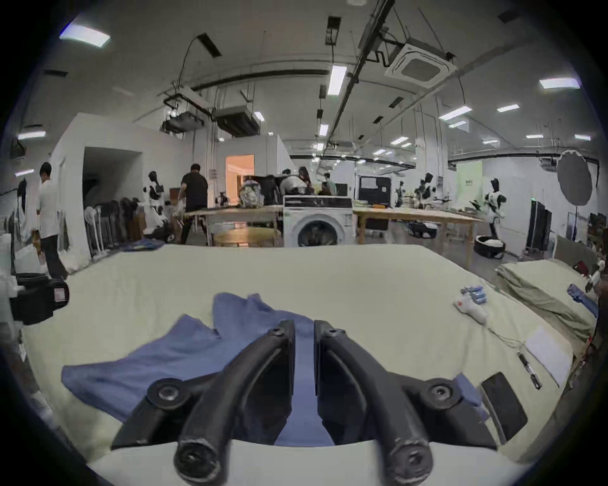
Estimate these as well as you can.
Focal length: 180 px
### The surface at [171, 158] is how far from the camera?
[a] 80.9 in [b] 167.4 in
[b] 167.4 in

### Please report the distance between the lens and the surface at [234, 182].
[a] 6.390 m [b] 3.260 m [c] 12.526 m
[a] 6.390 m

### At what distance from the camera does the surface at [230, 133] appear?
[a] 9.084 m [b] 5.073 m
[b] 5.073 m

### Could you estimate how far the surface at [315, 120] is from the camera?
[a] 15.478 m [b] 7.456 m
[b] 7.456 m

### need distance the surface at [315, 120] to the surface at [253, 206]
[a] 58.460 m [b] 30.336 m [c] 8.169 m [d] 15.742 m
[c] 8.169 m

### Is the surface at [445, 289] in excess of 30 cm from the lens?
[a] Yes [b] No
[a] Yes

